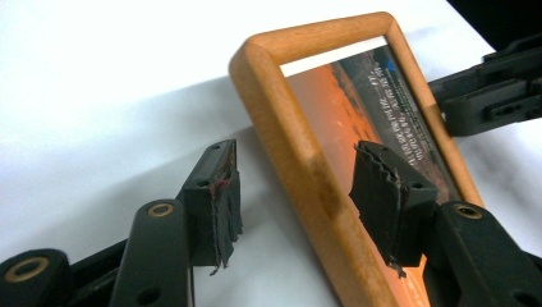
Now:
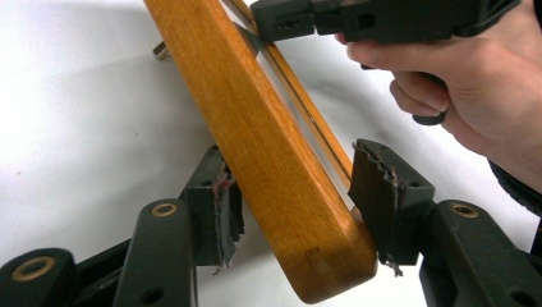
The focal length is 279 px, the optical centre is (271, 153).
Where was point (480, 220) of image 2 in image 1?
on the gripper
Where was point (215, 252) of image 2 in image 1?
on the gripper
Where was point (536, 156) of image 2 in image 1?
out of view
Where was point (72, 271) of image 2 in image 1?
on the gripper
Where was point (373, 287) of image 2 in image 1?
hidden
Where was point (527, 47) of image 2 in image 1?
out of view
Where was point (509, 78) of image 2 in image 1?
out of view
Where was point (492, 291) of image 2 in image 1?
on the gripper
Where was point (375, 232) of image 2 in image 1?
on the gripper
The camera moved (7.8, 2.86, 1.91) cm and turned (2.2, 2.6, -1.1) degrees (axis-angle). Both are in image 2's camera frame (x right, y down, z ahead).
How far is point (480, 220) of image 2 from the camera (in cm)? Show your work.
Match in image 1: it moves with the camera, so can't triangulate
Depth ~ 6.4 cm
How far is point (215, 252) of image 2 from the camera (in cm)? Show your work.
Match in image 1: it moves with the camera, so can't triangulate
Depth ~ 7.6 cm
